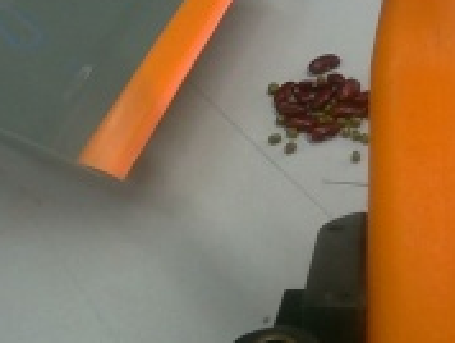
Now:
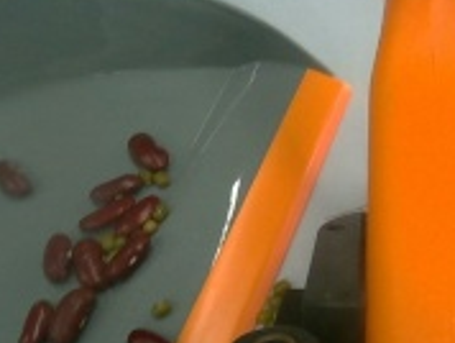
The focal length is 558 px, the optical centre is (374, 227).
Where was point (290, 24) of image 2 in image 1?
out of view
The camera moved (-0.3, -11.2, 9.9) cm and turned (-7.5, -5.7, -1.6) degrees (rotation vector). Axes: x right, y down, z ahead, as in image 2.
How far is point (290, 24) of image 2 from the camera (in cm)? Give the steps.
Same point in image 1: out of view, so can't triangulate
Depth by eye ~ 21.0 cm
